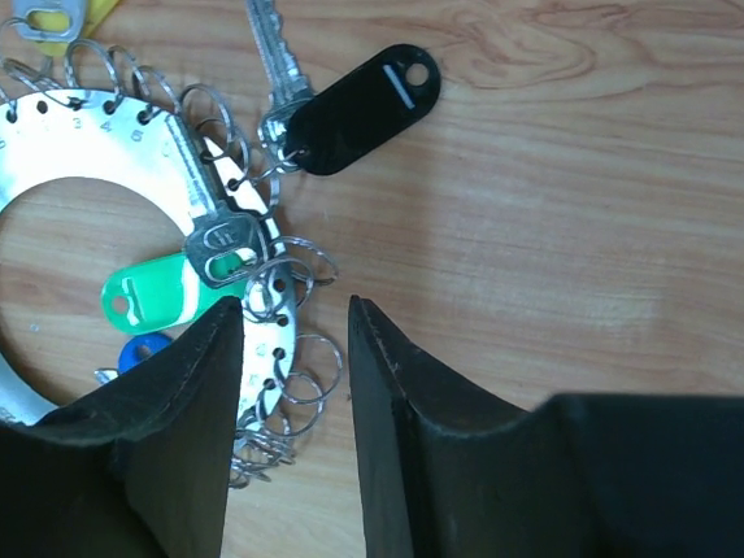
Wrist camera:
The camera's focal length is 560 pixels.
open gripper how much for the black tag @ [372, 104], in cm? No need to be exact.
Approximately 2 centimetres.
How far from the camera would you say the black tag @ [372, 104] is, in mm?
Roughly 159 millimetres from the viewpoint.
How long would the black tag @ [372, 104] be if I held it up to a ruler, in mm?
I'd guess 48 millimetres.
